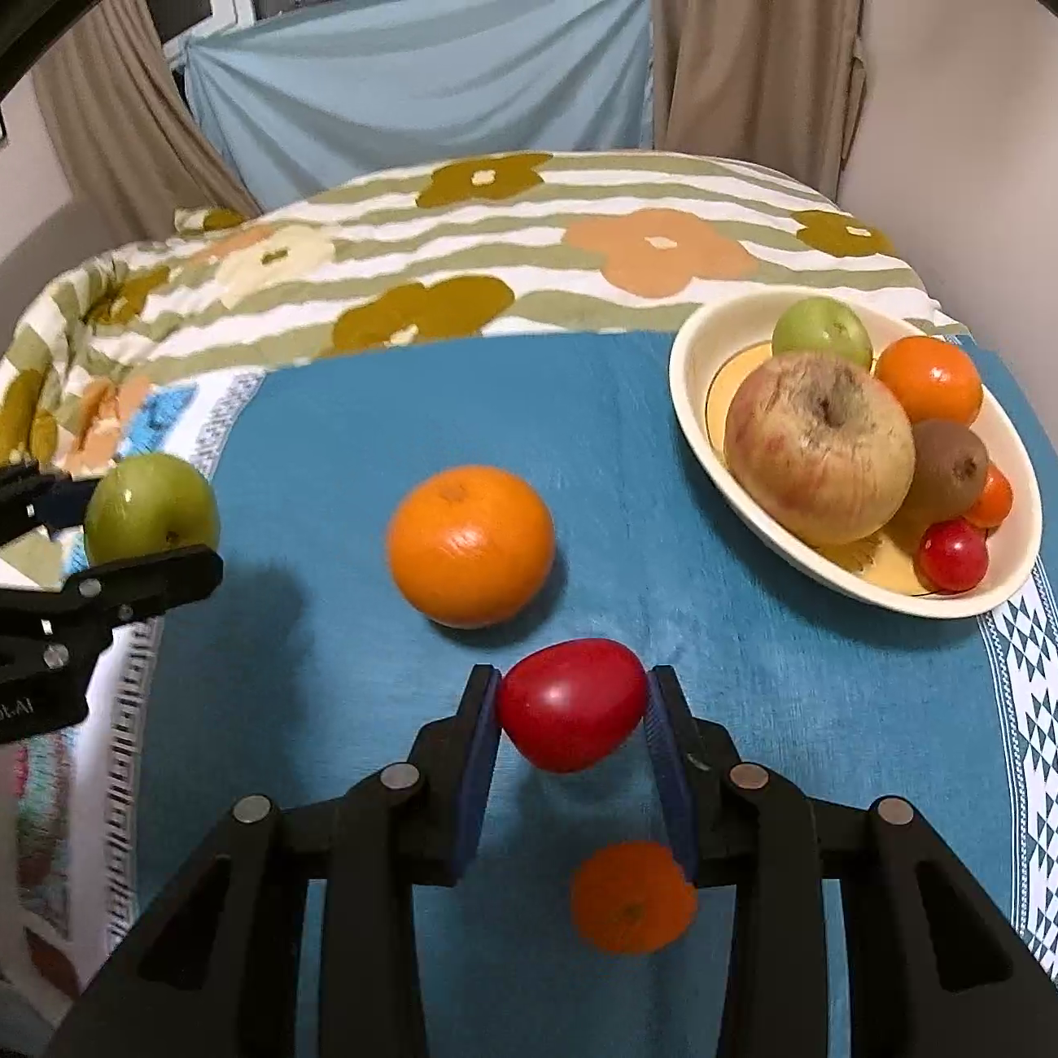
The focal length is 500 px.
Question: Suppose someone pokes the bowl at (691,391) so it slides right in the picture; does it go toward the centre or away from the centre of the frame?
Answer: away from the centre

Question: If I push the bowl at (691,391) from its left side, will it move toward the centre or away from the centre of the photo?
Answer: away from the centre

